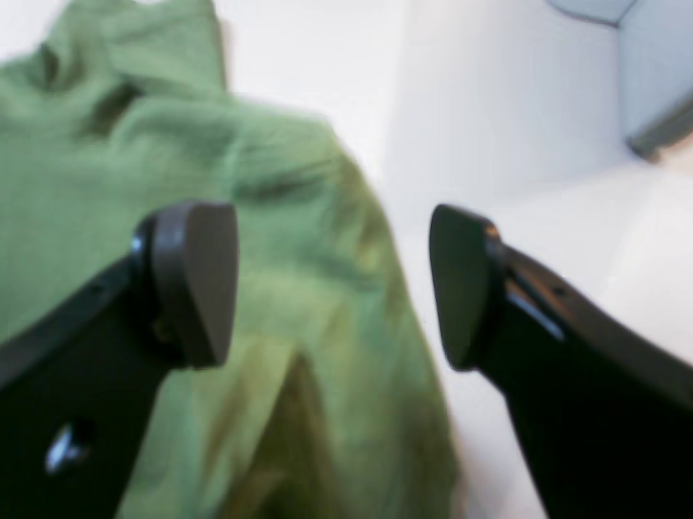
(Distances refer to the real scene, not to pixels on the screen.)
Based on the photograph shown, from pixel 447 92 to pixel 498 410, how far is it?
19.1cm

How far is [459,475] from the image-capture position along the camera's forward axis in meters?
0.19

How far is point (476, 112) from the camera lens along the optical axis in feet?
0.83

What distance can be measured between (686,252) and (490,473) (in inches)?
7.00

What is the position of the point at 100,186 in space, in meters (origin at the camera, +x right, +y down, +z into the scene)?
(-0.138, -0.041, 0.216)

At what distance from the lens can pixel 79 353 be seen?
0.198 ft

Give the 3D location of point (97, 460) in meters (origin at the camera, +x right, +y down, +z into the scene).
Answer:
(-0.041, 0.033, 0.064)

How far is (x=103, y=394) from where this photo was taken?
65 millimetres

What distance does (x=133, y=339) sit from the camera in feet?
0.24

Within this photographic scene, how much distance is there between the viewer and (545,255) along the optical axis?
22.8cm

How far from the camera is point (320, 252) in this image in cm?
20.7

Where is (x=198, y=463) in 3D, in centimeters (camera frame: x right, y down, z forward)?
(-6.3, 8.7, 16.5)

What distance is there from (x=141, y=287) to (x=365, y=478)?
150 mm

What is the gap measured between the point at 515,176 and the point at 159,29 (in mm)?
244

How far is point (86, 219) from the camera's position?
21.0 centimetres

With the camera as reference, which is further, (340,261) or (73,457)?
(340,261)

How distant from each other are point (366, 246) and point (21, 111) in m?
0.22

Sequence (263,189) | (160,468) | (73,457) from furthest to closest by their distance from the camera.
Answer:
1. (263,189)
2. (160,468)
3. (73,457)

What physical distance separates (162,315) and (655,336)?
25.2cm

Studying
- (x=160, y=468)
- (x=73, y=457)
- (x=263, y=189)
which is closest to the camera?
(x=73, y=457)

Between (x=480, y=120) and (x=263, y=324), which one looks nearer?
(x=263, y=324)

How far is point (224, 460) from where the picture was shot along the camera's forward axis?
0.17 metres
